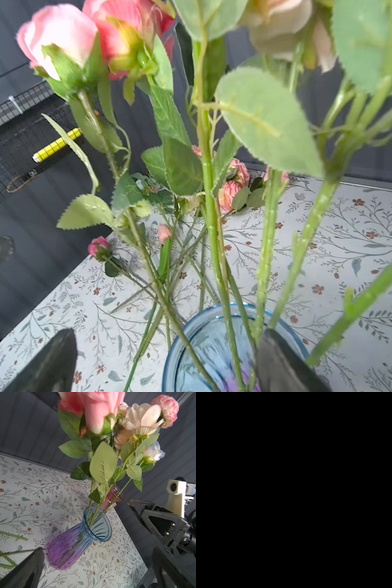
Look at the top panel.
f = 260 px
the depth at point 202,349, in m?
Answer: 0.207
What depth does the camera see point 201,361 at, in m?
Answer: 0.206
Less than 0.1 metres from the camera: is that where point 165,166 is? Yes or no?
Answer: No.
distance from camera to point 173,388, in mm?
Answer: 182
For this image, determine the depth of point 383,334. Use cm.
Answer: 36.3
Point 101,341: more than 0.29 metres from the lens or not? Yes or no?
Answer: Yes.
